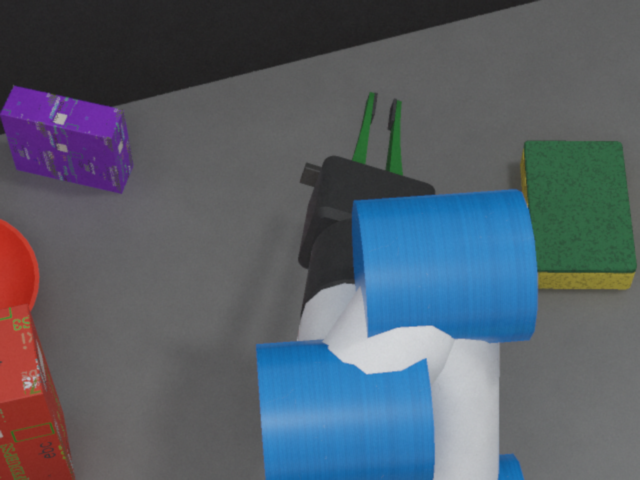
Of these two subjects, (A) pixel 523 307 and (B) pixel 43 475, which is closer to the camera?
(A) pixel 523 307

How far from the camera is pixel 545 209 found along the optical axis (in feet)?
3.615

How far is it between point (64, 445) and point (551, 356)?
345 millimetres

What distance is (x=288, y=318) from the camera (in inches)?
42.80

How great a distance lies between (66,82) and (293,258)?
37.5cm

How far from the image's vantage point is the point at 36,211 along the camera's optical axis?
1.136 meters

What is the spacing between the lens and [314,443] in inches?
29.09

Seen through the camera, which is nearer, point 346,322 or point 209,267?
point 346,322

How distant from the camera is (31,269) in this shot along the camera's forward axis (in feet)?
3.530

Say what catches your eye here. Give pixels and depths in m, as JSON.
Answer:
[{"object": "box", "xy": [68, 139], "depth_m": 1.100}]

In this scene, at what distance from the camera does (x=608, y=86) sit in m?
1.200

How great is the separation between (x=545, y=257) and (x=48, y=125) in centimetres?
36.9

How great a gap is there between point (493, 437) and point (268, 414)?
13.4 centimetres

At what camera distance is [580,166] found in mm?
1122

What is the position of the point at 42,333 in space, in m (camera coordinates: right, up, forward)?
(-0.198, -0.067, 1.080)

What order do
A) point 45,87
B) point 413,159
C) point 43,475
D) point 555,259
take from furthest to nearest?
point 45,87
point 413,159
point 555,259
point 43,475

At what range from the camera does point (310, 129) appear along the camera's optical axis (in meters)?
1.177

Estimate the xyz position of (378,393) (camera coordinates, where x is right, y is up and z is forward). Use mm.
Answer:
(29, -75, 741)
